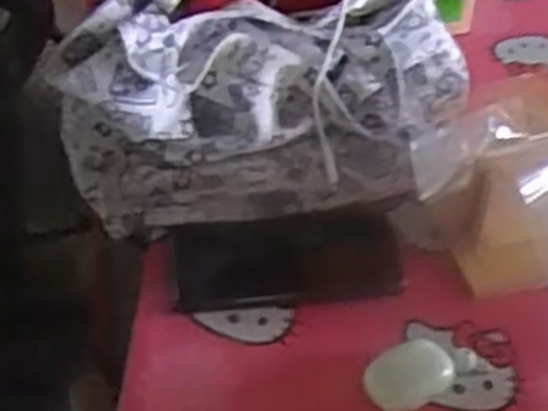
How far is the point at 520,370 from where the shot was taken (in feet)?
2.086

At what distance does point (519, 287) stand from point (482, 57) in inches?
12.81

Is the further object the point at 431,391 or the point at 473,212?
the point at 473,212

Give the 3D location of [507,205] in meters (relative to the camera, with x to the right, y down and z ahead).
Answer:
(0.169, 0.000, 0.678)

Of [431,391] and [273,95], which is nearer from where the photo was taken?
[431,391]

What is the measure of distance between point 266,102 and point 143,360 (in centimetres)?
20.6

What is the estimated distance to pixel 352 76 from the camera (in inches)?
29.04

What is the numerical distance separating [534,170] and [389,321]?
150 millimetres

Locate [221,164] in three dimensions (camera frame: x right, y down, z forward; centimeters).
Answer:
(-3.9, -3.1, 70.9)

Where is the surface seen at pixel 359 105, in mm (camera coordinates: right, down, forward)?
(68, -80, 746)

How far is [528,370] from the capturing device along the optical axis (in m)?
0.636

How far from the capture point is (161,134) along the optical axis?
2.232ft

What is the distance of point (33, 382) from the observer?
173.4 cm

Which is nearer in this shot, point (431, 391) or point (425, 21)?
point (431, 391)

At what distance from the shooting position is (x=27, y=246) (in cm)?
176.9

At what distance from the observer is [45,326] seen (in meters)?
1.735

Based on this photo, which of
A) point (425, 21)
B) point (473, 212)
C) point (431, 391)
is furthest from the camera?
point (425, 21)

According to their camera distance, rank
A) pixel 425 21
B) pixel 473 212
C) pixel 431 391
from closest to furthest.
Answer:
pixel 431 391
pixel 473 212
pixel 425 21

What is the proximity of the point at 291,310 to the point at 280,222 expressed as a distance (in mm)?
111

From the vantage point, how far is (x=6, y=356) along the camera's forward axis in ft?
5.737

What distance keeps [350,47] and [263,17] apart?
71 mm

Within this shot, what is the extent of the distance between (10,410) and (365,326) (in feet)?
4.039

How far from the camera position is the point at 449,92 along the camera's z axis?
29.74 inches
